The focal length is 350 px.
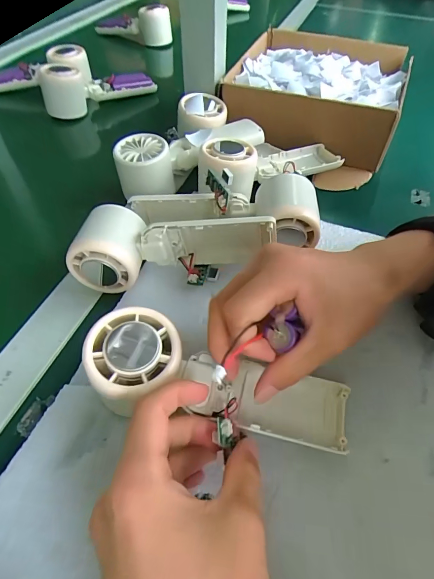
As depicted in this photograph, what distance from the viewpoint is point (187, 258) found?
30.2cm

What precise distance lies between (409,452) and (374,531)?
53mm

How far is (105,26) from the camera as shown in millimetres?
698

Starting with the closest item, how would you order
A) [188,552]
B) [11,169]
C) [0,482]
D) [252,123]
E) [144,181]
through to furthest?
[188,552] < [0,482] < [144,181] < [252,123] < [11,169]

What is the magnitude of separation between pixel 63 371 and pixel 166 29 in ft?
2.248

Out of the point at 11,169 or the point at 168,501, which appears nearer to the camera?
the point at 168,501

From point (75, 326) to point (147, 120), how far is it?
1.370ft

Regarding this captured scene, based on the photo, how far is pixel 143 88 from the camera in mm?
535

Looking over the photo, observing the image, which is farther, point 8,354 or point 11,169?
point 11,169

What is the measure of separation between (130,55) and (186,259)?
64.7 centimetres

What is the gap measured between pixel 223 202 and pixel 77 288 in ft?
0.477

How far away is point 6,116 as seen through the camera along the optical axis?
1.860 feet

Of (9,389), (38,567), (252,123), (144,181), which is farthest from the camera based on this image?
(252,123)

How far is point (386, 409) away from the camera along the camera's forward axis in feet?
0.784

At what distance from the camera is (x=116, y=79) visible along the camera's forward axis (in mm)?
506

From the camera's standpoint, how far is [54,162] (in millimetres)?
634

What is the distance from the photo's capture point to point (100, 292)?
30.2 cm

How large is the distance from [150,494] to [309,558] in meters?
0.113

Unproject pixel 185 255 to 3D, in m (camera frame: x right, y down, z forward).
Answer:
(-0.027, -0.029, 0.300)

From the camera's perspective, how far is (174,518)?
135 mm

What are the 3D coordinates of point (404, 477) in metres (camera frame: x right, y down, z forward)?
(0.113, 0.113, 0.212)

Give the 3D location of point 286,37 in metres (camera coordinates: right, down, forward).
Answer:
(0.102, -0.369, 0.513)

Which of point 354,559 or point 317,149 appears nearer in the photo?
point 354,559
